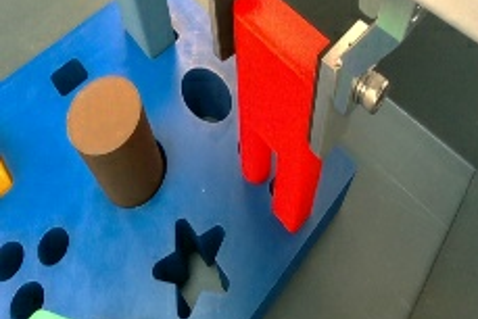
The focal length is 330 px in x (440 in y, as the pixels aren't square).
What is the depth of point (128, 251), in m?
0.199
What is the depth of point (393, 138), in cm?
29.4
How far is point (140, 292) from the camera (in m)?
0.190
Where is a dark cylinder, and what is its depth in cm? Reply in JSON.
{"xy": [109, 126], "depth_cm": 17.5}
